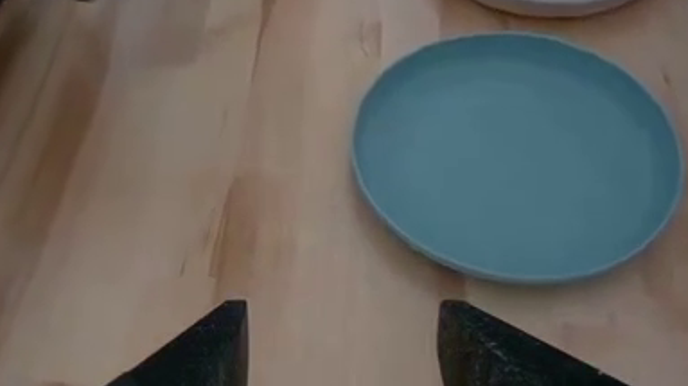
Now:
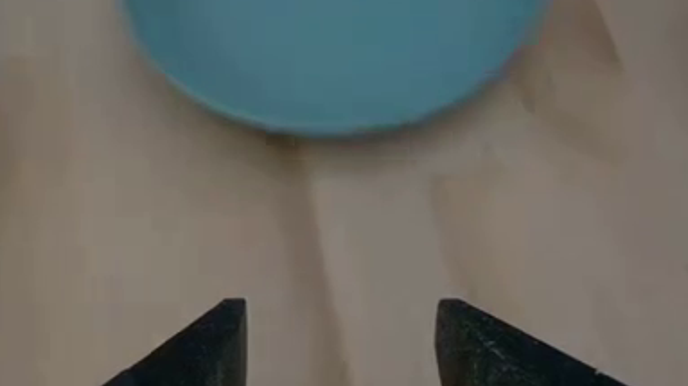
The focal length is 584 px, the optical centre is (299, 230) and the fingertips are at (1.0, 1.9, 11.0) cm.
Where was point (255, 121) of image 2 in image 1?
[427, 250]
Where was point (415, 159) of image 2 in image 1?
[553, 310]
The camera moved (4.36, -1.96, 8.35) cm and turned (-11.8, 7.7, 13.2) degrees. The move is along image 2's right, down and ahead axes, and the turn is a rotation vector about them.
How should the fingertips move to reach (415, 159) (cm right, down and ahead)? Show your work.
Match in image 1: (553, 310)
Lens distortion: small
Without the rotation = (553, 310) rotated by (11.8, -7.7, -13.2) degrees = (463, 140)
Shift in x = 463 - 415 = 48 px
Pixels from centre = 463 - 299 = 164 px
Depth = (focal length * move right - pixels from centre * move ahead) / shift = (584 * 4.36 - 164 * 8.35) / 48 = (2546.24 - 1369.4) / 48 = 1176.84 / 48 = 24.5 cm
Right of the camera = (x - centre x) * depth / focal length = (415 - 299) * 24.5 / 584 = 4.9 cm
Down from the camera = (y - centre y) * depth / focal length = (159 - 230) * 24.5 / 584 = -3.0 cm
From the fingertips = (right, down, depth) - fingertips = (4.9, -3.0, 24.5) - (1.0, 1.9, 11.0) = (3.9, -4.9, 13.5) cm
Would the fingertips close on that exact spot? no
